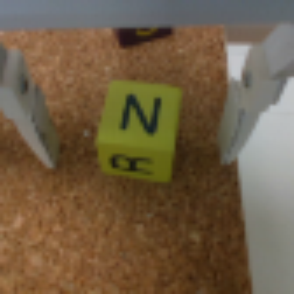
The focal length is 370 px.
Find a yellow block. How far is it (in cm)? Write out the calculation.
Location: (138, 134)
Edge pixels: (131, 174), (142, 87)
Size in the image = sqrt((142 - 131)^2 + (174 - 87)^2) = 88 px
Real size: about 4.1 cm
Depth = focal length * real size / size in the image = 370 * 4.1 / 88 = 17.2 cm
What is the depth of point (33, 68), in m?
0.222
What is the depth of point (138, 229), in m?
0.173
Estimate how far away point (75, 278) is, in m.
0.162
